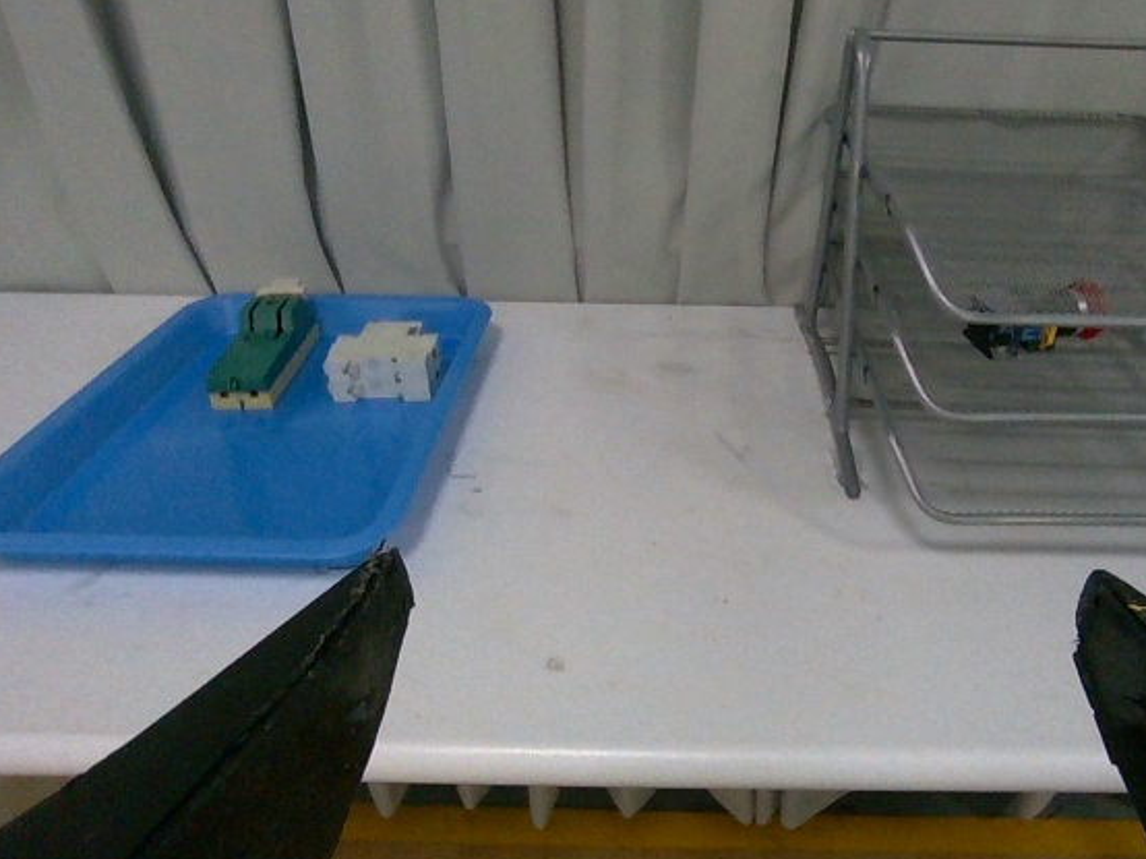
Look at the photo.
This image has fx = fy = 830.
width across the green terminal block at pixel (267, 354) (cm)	5.3
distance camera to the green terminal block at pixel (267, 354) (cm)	61.1
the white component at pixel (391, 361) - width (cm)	8.1
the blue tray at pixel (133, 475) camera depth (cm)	54.0
